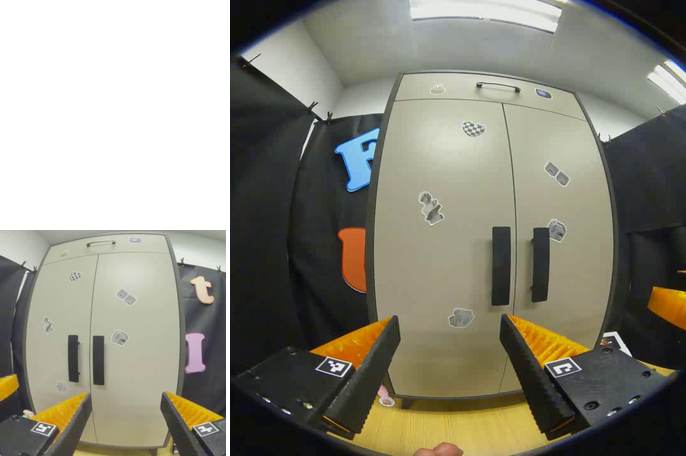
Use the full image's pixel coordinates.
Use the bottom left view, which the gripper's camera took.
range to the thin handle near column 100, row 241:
15.5in
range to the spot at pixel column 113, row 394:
14.6in
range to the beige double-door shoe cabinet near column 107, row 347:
14.9in
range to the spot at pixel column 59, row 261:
16.6in
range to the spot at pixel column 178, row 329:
13.5in
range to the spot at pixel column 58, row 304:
16.0in
